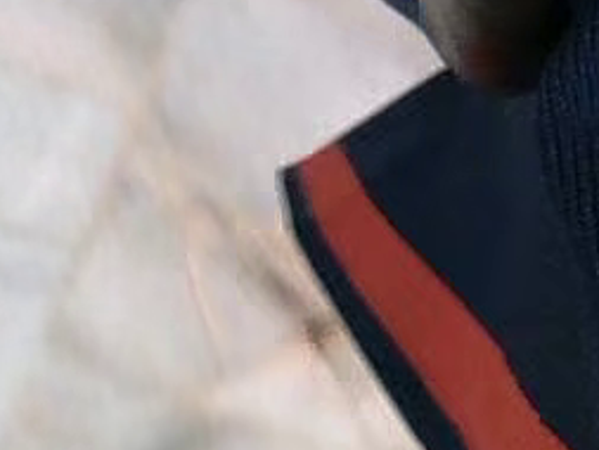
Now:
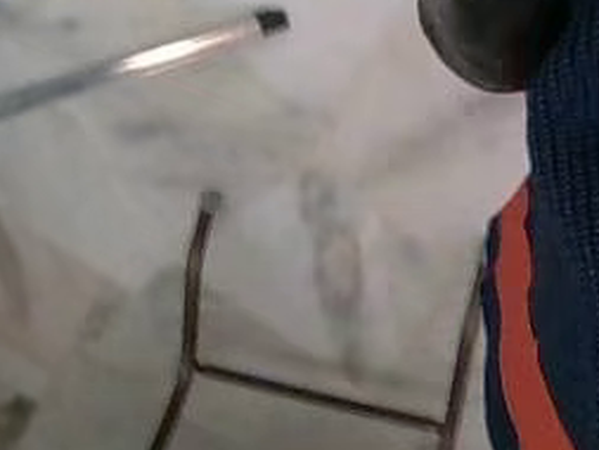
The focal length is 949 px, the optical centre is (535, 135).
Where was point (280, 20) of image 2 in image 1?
out of view
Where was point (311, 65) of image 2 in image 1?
out of view
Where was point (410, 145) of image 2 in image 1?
out of view
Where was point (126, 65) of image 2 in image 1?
out of view
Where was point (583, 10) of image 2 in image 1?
on the gripper
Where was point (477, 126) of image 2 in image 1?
out of view
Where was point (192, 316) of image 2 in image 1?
out of view
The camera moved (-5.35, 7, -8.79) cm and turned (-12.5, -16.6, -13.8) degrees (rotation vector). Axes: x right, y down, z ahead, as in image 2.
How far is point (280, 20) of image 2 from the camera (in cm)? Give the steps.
Same point in image 1: out of view, so can't triangulate
Depth by eye ≈ 104.2 cm
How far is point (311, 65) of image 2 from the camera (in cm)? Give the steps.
Same point in image 1: out of view, so can't triangulate
Depth by eye ≈ 107.3 cm
